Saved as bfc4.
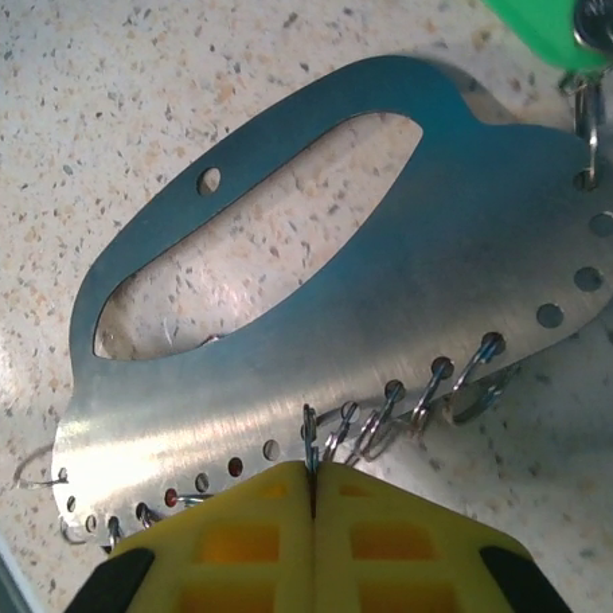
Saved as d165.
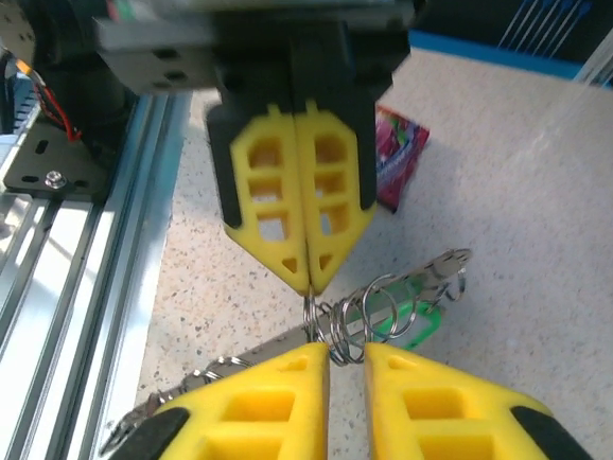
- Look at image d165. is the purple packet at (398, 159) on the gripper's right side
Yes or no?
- Yes.
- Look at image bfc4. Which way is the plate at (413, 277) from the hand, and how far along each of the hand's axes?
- Right 21 millimeters, up 25 millimeters, forward 36 millimeters.
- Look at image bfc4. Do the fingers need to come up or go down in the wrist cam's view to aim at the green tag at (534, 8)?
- Up.
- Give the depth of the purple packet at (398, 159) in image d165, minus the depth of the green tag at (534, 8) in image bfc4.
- 311 millimeters.
